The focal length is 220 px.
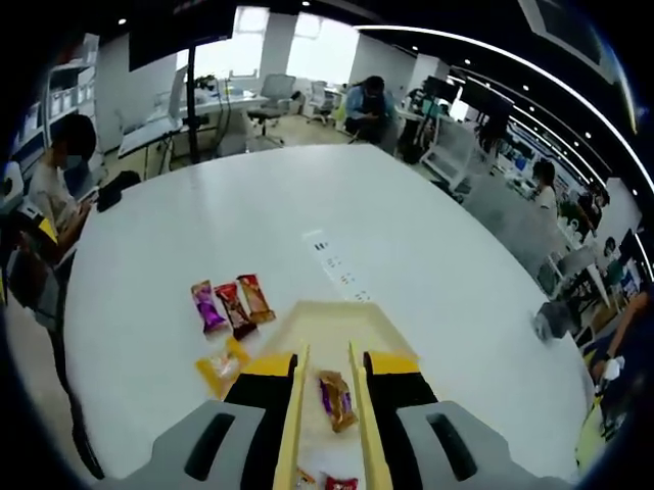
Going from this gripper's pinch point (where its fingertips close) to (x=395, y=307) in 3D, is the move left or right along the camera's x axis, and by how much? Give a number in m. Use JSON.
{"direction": "right", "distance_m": 0.099}

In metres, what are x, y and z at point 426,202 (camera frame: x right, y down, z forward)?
(0.307, -0.157, 0.634)

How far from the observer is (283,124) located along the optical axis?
11.277ft

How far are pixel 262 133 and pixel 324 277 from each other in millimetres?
2792

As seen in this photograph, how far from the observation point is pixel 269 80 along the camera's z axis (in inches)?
80.85

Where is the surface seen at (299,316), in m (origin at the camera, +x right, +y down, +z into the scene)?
(-0.044, 0.092, 0.293)

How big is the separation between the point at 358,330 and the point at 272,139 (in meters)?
2.85

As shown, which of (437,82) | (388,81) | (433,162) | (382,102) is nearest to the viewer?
(433,162)

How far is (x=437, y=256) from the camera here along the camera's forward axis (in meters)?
0.46

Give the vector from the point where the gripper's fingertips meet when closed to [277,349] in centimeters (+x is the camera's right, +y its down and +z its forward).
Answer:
(-8.2, 7.5, 13.2)

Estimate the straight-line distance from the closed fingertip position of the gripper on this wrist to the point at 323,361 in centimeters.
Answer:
16.2

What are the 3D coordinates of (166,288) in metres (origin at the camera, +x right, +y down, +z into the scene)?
(-0.274, 0.061, 0.279)

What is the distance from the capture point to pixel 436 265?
43.7 cm

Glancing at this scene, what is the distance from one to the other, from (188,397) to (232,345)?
4.06 inches

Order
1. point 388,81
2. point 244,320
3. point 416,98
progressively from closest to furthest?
point 244,320
point 416,98
point 388,81

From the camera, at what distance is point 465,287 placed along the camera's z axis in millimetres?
411

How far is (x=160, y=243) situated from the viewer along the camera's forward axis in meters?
0.34

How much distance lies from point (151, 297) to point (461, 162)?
72.82 inches

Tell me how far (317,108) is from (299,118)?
0.47 meters

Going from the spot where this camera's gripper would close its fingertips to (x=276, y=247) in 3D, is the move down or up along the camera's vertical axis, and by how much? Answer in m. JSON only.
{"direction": "up", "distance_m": 0.063}

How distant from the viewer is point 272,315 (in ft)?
0.95

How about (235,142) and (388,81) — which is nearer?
(235,142)

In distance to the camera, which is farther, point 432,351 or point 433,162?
point 433,162

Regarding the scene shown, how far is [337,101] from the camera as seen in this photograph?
138.02 inches

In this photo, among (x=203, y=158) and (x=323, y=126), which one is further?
(x=323, y=126)

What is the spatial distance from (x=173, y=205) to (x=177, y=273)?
218mm

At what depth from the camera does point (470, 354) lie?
29.8cm
